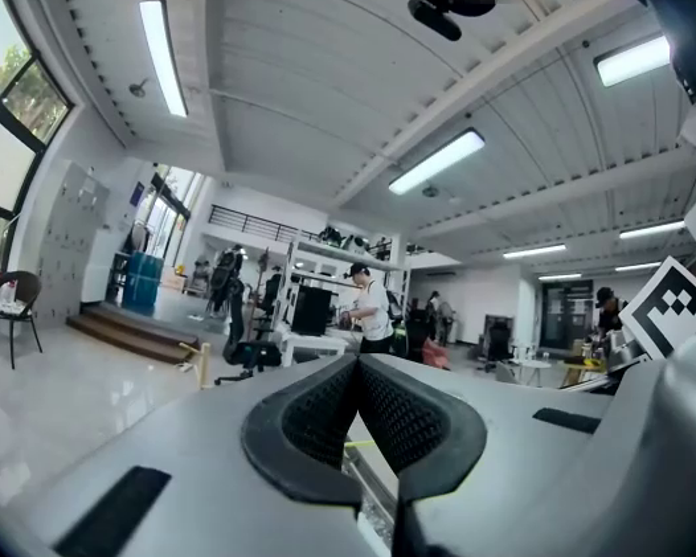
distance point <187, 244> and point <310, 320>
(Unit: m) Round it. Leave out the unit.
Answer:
6.0
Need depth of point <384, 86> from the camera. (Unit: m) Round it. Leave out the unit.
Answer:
1.2
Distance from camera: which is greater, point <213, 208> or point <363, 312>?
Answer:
point <213, 208>
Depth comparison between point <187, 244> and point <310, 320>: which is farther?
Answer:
point <187, 244>
